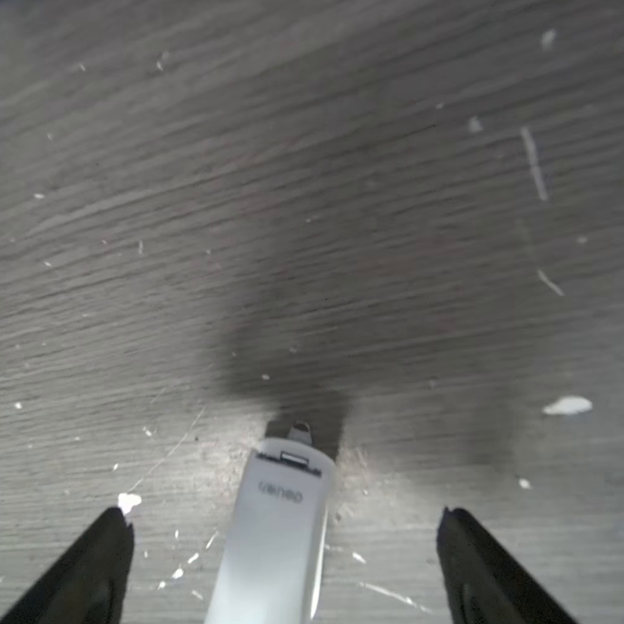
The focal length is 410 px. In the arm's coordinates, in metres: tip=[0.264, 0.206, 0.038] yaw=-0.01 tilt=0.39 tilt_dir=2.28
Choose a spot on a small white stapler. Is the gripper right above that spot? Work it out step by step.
Small white stapler: pixel (270, 560)
Going straight down, the gripper lands at: (299, 528)
Gap right in the picture ≈ -0.004 m
Gap up in the picture ≈ -0.001 m
Picture right, in the arm's axes = (cos(yaw), sin(yaw)) = (cos(-0.01), sin(-0.01)) = (1.000, -0.010)
Picture up, in the arm's axes = (-sin(yaw), cos(yaw)) = (0.010, 1.000)
Move = gap right × picture right + gap up × picture up = -0.004 × (1.000, -0.010) + (-0.001) × (0.010, 1.000) = (-0.004, -0.001) m
Target = tip + move = (0.264, 0.206) + (-0.004, -0.001) = (0.260, 0.205) m
Distance to move = √((-0.004)² + (-0.001)²) = 0.004 m
Lined up (within 0.02 m)? 0.004 < 0.02, so yes
